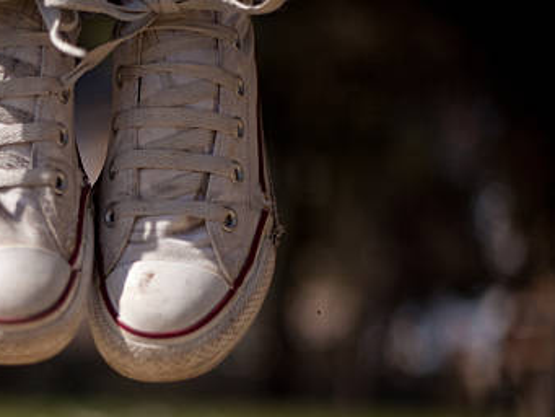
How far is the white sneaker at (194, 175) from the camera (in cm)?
105.1
